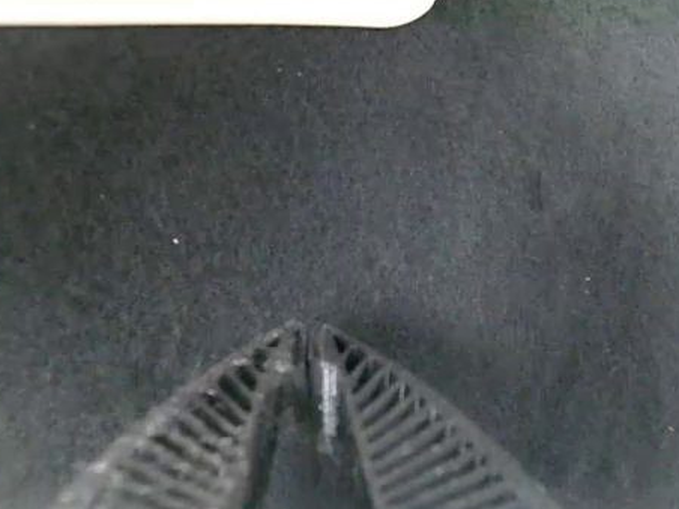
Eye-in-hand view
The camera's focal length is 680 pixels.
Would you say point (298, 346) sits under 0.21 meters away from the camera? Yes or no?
yes
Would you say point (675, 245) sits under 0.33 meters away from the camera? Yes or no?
yes
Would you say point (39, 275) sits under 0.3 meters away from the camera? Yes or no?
yes
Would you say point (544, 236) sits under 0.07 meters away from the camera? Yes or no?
no
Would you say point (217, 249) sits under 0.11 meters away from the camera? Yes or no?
no
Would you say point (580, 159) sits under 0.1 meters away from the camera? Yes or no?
no
